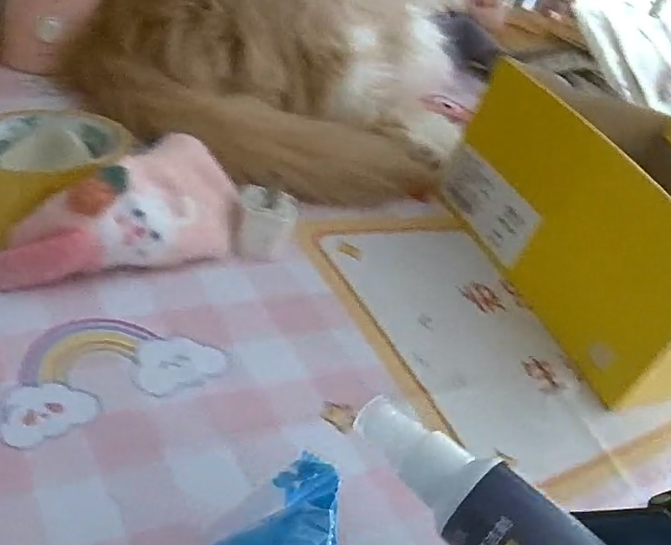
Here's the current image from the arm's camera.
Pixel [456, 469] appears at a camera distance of 0.20 m.
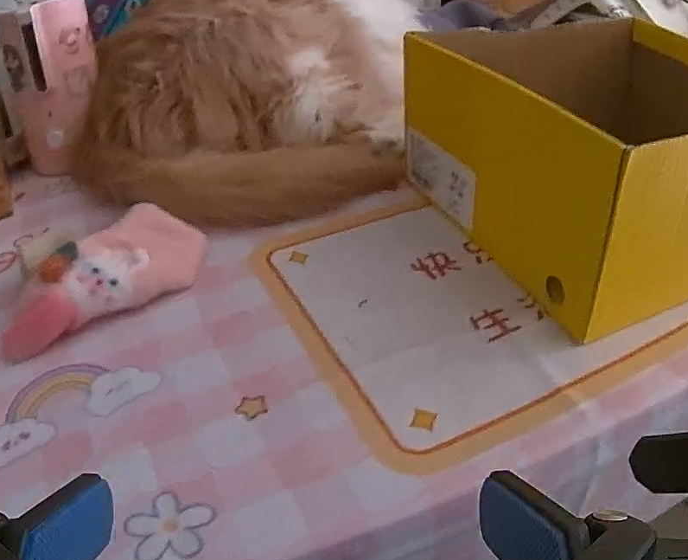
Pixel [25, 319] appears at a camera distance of 0.34 m.
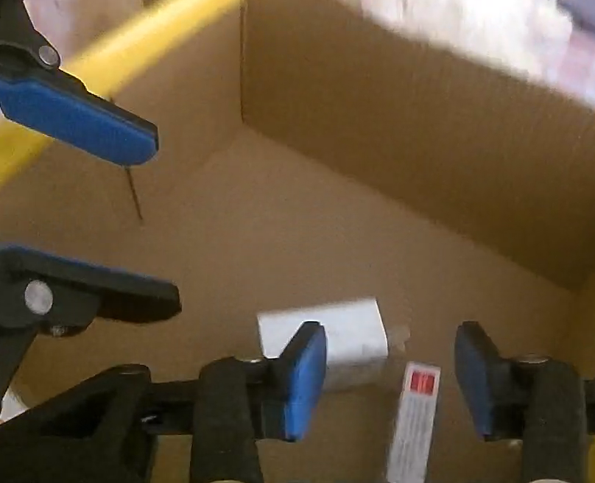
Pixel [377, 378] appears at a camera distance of 0.25 m.
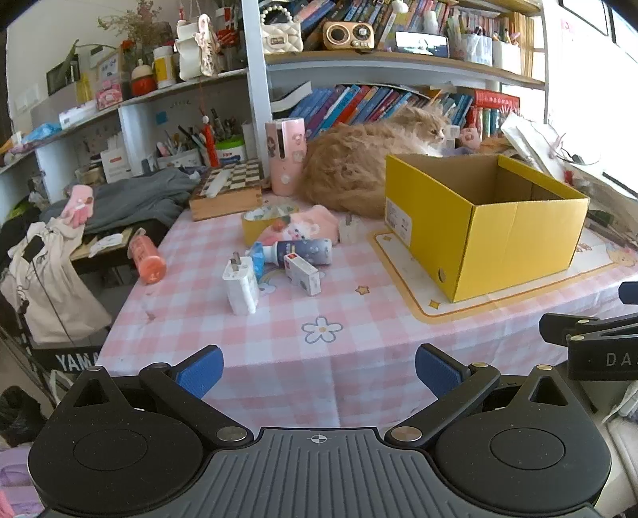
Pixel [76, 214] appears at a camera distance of 0.54 m.
